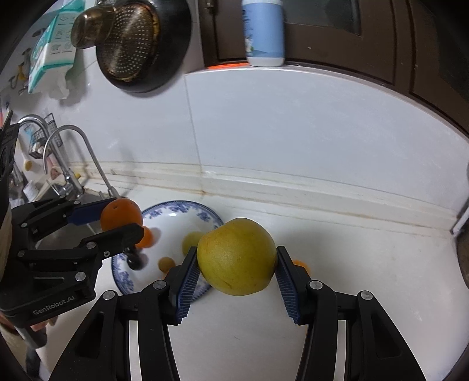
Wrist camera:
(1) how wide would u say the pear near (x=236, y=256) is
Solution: The pear near (x=236, y=256): about 4.7 centimetres.
